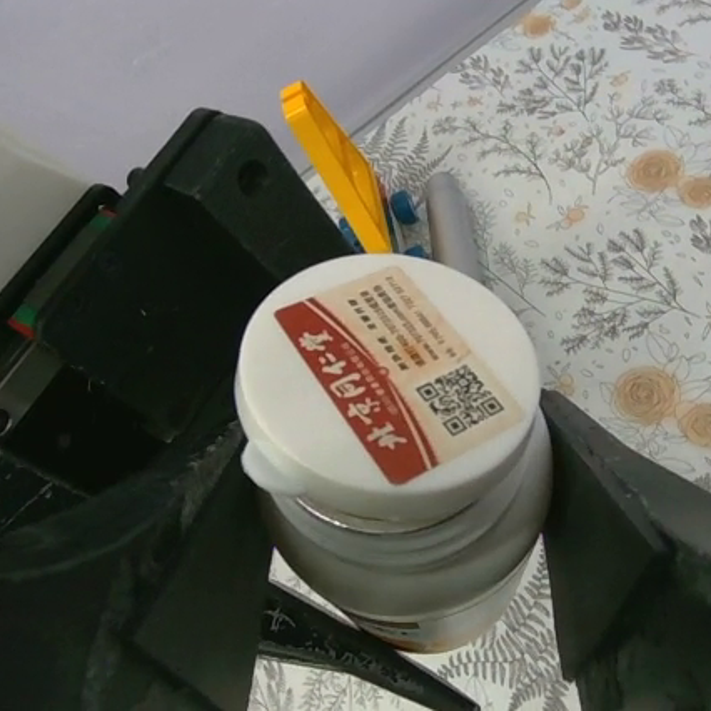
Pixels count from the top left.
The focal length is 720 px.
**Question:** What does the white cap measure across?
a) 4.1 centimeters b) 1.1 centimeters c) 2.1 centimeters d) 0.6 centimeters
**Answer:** a) 4.1 centimeters

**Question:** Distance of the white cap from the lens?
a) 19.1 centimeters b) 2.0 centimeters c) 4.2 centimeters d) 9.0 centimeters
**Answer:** d) 9.0 centimeters

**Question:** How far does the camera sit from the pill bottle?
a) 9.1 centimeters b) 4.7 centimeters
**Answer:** a) 9.1 centimeters

